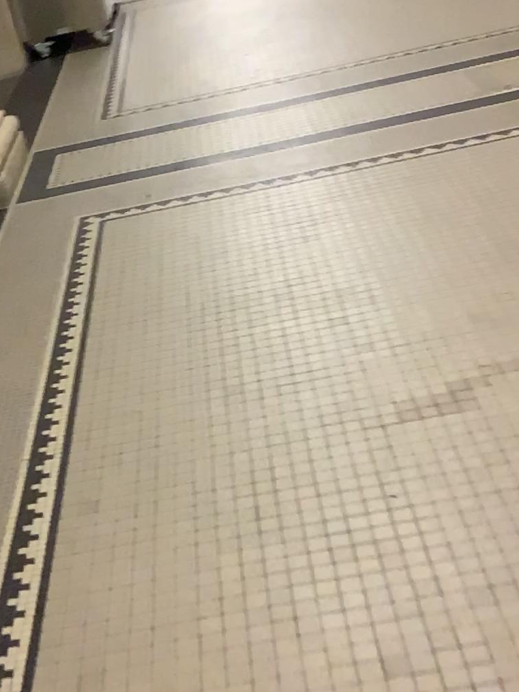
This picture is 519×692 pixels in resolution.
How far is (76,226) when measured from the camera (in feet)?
13.1

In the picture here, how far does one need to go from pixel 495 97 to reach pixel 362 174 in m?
0.85

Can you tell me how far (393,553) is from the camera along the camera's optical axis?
206 centimetres

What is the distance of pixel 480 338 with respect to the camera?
2.71 m

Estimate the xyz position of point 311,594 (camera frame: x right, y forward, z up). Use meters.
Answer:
(0.09, 1.99, -0.45)

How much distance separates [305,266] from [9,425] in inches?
41.6

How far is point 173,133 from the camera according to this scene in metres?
4.82

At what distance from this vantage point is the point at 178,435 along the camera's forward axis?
2.55m

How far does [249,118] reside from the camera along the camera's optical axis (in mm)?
4805

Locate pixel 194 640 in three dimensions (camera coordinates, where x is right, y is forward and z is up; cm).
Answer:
(-12, 194, -53)

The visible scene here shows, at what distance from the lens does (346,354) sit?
9.08 feet

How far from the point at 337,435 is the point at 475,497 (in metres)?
0.39

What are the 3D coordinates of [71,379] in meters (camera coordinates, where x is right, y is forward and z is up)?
(-0.51, 2.90, -0.09)

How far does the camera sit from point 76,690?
1869 mm

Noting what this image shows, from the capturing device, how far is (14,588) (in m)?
2.15
